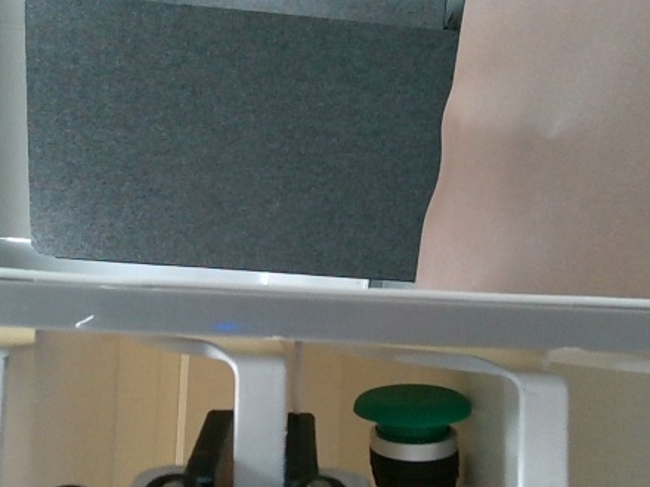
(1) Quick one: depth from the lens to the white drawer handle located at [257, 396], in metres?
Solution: Approximately 0.130 metres.
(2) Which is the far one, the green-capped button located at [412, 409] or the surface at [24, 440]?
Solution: The green-capped button located at [412, 409].
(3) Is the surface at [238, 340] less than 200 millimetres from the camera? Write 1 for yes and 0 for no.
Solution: 1
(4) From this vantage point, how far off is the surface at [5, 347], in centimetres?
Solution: Approximately 12.8 centimetres.
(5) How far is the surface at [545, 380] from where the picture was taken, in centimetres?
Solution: Approximately 14.1 centimetres.
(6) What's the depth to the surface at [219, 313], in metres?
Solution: Approximately 0.126 metres.
